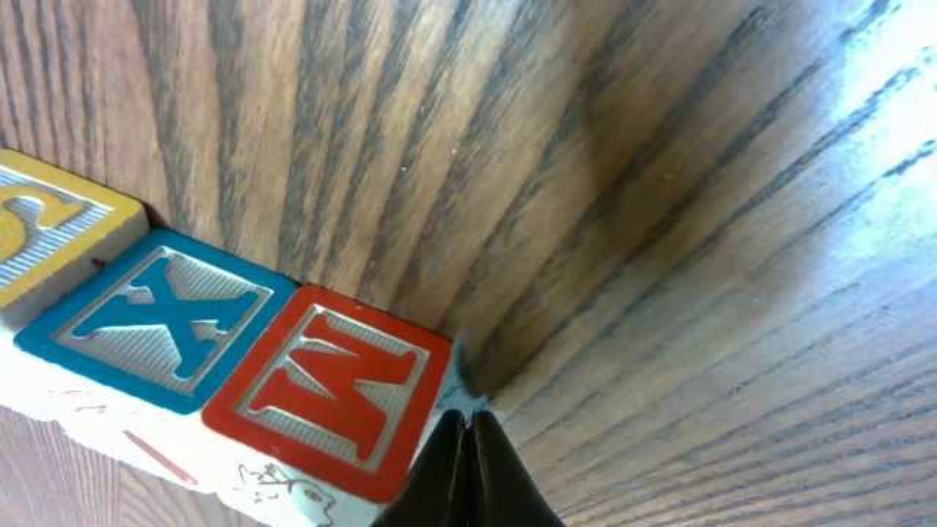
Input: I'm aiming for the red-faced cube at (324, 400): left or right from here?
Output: left
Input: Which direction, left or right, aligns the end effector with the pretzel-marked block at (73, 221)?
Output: left
